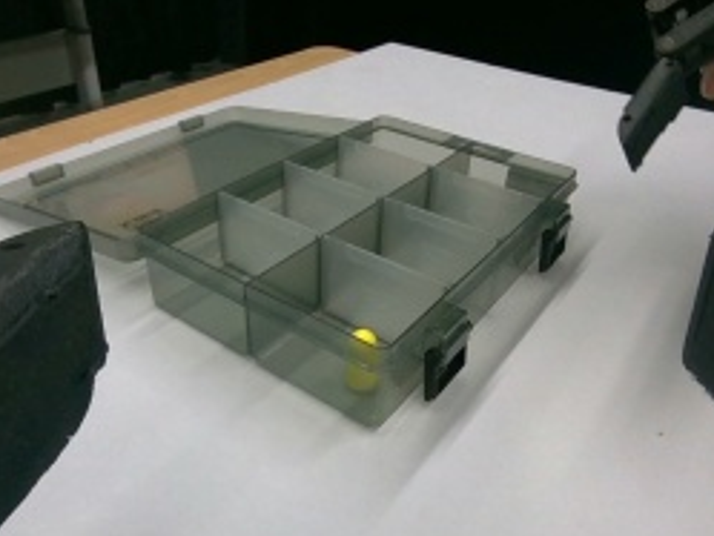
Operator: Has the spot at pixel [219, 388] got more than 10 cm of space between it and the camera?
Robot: Yep
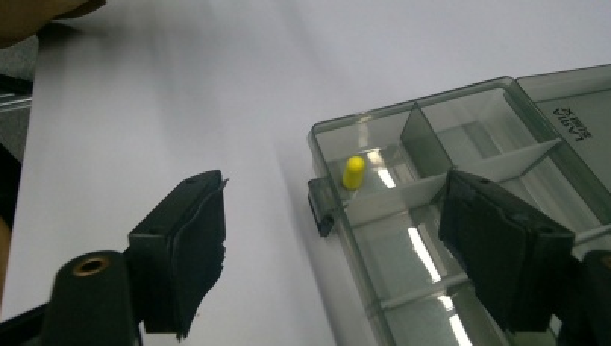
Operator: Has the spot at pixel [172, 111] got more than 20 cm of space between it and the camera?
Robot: Yep
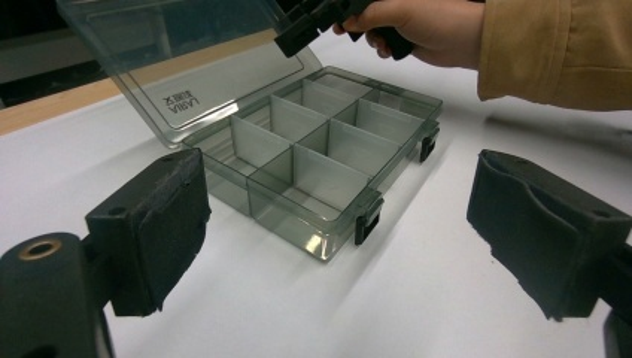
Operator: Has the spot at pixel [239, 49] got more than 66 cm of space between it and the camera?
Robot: Nope
